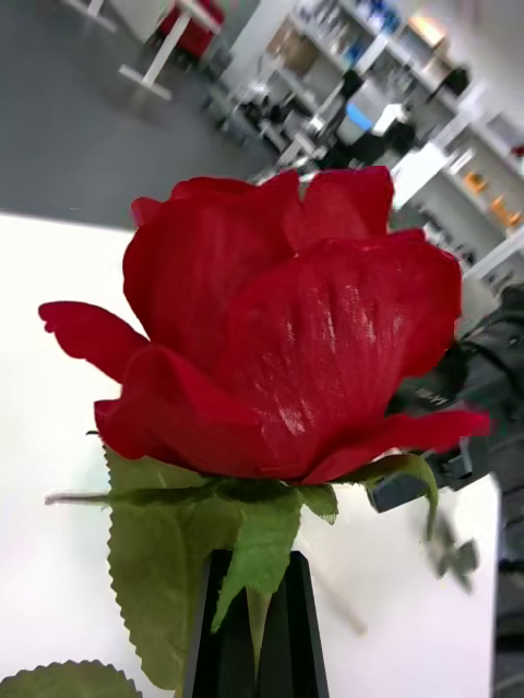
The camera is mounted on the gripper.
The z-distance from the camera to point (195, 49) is 5.71 meters.
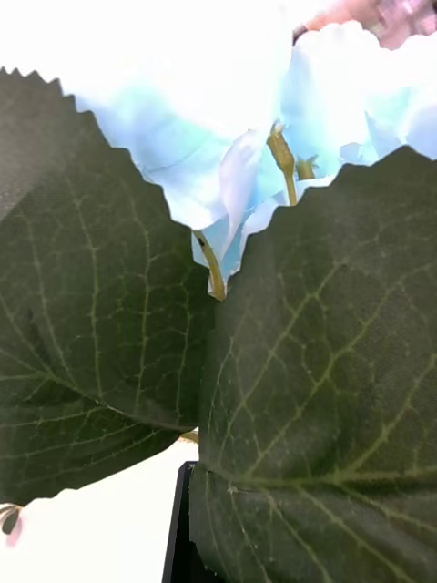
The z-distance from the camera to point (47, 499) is 0.55 meters.
